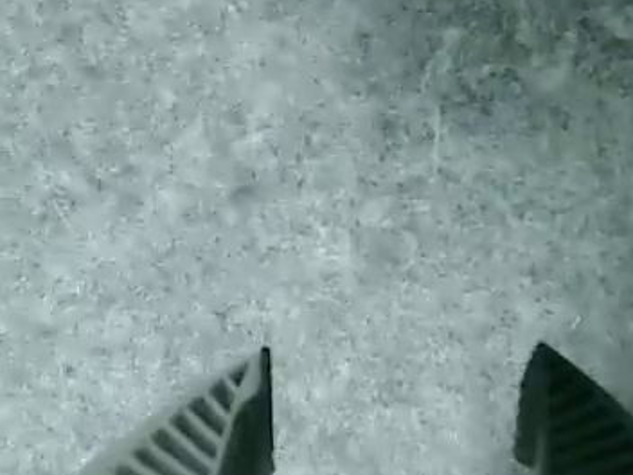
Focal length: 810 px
the spot at pixel (324,67) depth value = 188 mm.
the spot at pixel (243,268) distance to camera = 203 mm.
distance from the spot at pixel (588,420) to the spot at pixel (38,193) = 148 mm.
estimated 3D distance, the spot at pixel (243,268) to the spot at pixel (180,224) = 19 mm.
